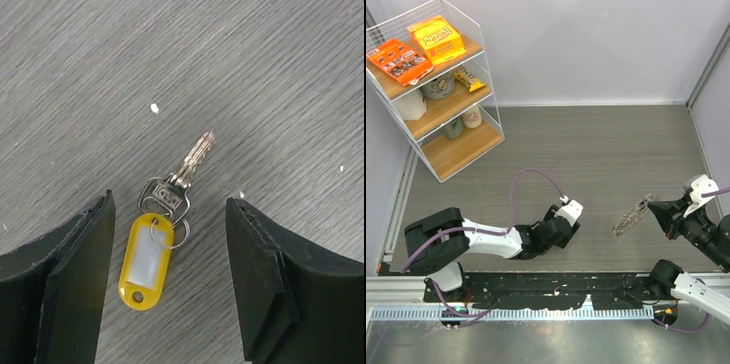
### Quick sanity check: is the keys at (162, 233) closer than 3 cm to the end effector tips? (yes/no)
Yes

